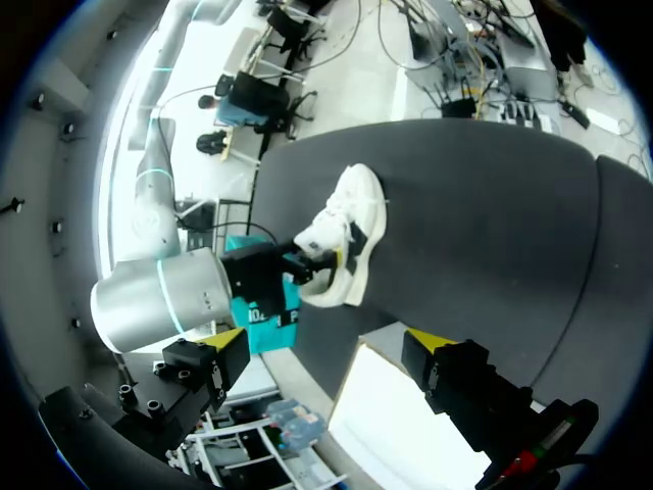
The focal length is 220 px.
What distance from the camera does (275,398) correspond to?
2527 mm

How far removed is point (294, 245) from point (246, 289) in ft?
0.354

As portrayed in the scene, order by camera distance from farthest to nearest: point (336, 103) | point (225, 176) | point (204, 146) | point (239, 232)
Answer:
point (239, 232), point (225, 176), point (204, 146), point (336, 103)

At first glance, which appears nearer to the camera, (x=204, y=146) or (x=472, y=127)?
(x=472, y=127)

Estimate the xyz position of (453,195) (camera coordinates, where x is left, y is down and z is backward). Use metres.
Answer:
(-0.193, -0.084, -0.281)

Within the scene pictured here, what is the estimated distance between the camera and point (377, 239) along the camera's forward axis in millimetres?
392

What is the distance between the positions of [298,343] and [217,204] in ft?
8.135

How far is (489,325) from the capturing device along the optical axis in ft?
0.745

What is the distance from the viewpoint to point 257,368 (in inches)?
115.56

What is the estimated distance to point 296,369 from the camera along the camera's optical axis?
2242 millimetres

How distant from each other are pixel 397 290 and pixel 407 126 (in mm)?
310

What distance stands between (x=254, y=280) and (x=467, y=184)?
1.102ft

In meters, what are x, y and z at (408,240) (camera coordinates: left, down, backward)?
(-0.140, -0.017, -0.350)

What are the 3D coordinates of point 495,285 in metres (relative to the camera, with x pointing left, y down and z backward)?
(-0.231, 0.048, -0.227)

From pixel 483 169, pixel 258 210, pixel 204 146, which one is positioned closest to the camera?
pixel 483 169

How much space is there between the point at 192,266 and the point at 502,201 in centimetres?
40.8

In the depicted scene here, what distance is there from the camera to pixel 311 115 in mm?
2030

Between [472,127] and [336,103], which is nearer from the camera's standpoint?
[472,127]

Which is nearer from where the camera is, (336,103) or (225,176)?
(336,103)

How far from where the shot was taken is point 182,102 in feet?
6.741

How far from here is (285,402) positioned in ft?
7.011

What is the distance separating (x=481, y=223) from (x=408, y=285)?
0.161 meters

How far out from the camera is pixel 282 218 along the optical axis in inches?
29.59
